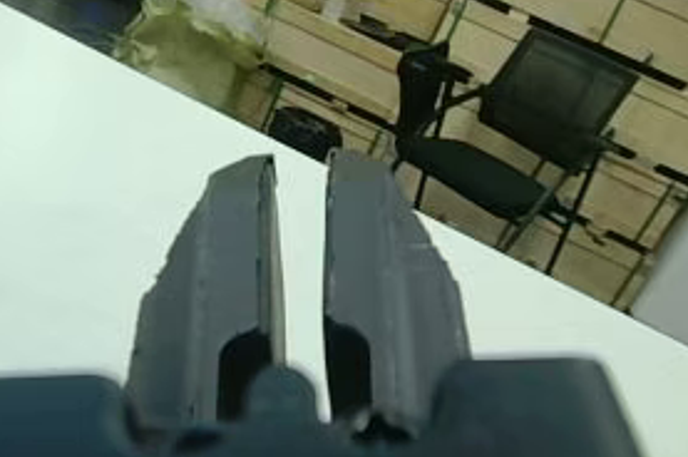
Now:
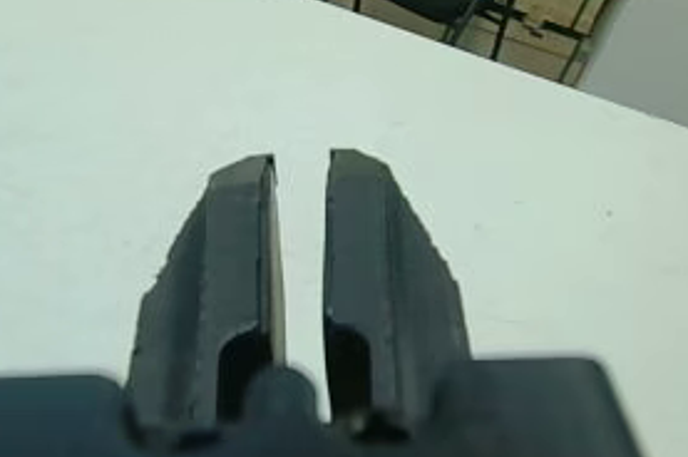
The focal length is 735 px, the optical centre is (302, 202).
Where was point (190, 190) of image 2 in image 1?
hidden
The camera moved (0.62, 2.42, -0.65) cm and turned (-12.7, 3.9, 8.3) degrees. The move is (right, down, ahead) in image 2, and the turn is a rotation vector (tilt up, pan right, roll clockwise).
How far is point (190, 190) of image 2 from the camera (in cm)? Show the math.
In image 1: hidden, so can't triangulate
Estimated depth ≈ 35.2 cm
